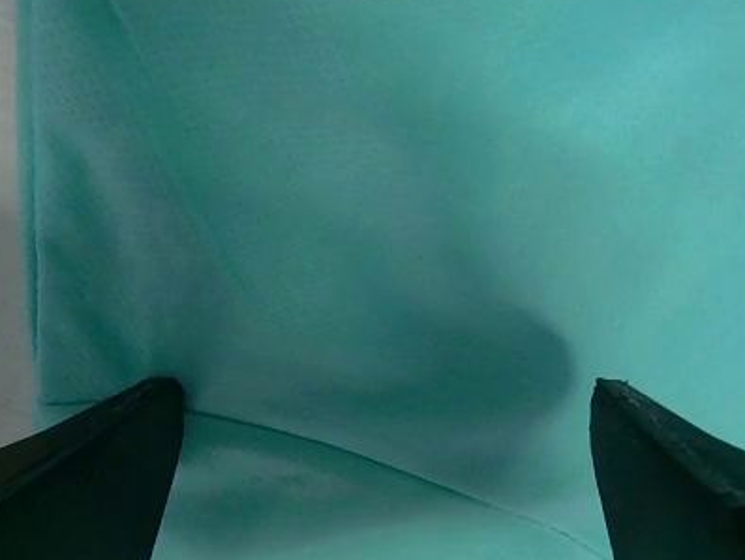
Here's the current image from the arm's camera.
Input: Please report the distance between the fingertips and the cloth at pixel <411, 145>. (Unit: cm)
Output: 5 cm
